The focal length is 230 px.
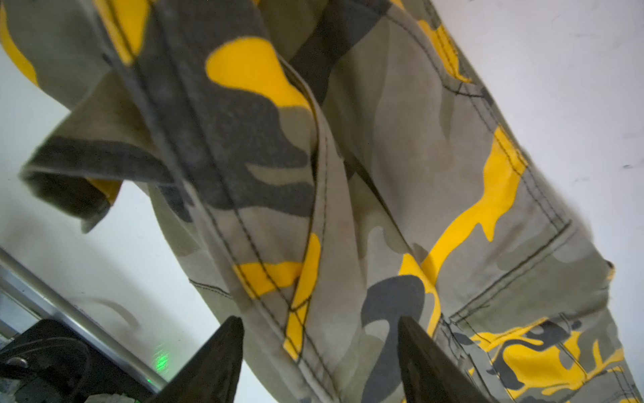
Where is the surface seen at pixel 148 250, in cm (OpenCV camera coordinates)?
(-13.1, 3.5, 17.1)

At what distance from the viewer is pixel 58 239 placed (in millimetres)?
163

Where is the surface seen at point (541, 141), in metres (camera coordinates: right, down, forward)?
(0.169, -0.042, 0.172)

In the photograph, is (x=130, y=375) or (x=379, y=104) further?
(x=130, y=375)

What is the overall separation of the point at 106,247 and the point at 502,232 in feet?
0.996

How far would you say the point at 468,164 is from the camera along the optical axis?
161 millimetres

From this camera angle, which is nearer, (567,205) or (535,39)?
(535,39)

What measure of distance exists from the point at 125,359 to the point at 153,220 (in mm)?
127

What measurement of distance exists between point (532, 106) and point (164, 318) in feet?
1.073

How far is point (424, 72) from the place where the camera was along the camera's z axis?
0.407 ft

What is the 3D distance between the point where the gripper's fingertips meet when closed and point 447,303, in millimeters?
152

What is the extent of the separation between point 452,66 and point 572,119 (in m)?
0.108

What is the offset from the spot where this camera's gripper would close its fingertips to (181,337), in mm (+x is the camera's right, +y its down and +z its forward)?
(-120, 60, 101)

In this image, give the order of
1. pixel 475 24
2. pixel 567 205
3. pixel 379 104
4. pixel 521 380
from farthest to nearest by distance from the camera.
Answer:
pixel 521 380
pixel 567 205
pixel 475 24
pixel 379 104

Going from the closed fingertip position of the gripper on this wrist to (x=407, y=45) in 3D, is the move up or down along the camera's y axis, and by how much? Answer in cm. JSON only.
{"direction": "up", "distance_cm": 12.6}

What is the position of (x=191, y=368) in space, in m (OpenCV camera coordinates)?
(-0.038, 0.046, 0.065)

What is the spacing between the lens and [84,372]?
183mm

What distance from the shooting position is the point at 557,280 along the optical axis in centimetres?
18.0

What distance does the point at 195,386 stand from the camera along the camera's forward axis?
6.1cm

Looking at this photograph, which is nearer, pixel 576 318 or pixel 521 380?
pixel 576 318

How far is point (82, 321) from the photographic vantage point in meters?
0.181

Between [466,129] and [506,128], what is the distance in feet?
0.119

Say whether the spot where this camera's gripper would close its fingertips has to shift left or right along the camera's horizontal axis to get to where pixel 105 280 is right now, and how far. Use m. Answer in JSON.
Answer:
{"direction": "left", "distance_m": 0.167}

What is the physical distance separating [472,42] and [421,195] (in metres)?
0.101

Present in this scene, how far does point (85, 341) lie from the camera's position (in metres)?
0.183

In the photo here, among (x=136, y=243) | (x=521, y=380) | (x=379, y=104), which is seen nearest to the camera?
(x=379, y=104)

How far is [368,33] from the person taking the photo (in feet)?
0.366
